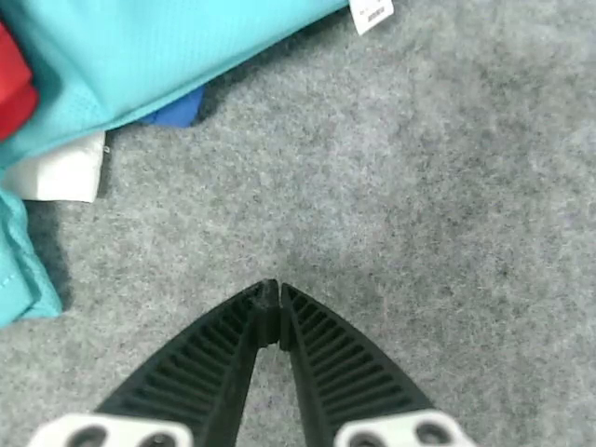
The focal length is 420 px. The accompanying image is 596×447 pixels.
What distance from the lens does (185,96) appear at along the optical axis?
12.9 centimetres

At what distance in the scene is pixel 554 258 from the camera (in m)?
0.141

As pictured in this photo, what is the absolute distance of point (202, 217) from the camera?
0.452ft

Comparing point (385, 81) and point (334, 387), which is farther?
point (385, 81)

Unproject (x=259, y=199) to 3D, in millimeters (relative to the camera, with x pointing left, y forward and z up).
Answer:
(16, 139, 8)

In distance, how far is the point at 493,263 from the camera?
0.140 metres

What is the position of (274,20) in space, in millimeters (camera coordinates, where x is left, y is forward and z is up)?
(9, 115, 55)

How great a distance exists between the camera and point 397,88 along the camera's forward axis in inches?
5.67

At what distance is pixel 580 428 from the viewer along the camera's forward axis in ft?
0.449

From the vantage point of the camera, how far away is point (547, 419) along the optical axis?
0.448ft

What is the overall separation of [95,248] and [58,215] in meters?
0.016

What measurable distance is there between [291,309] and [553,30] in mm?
133

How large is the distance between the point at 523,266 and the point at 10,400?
17.1cm

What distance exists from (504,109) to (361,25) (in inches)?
2.22

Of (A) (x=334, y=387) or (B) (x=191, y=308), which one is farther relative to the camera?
(B) (x=191, y=308)

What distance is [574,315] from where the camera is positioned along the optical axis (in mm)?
140

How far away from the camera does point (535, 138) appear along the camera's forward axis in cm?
14.4

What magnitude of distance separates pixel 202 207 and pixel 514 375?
11.6cm

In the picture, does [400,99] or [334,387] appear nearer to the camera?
[334,387]

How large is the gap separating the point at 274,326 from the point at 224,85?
82 mm

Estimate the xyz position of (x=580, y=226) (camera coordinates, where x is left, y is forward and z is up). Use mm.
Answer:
(-92, 142, -1)
